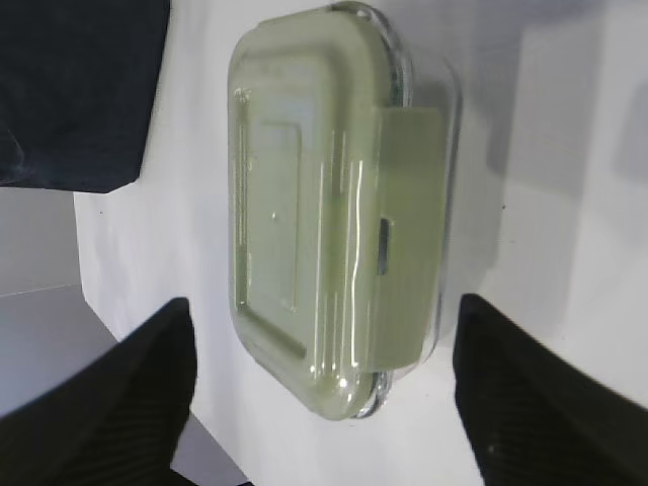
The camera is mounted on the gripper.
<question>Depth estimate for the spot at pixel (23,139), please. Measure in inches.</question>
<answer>Around 16.1 inches</answer>
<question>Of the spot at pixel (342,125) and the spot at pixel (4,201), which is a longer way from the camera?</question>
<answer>The spot at pixel (4,201)</answer>
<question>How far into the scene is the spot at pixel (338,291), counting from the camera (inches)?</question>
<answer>Around 6.6 inches</answer>
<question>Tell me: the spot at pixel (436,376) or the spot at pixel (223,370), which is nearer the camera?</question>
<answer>The spot at pixel (436,376)</answer>
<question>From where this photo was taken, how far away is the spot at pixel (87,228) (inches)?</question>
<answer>Around 30.4 inches</answer>
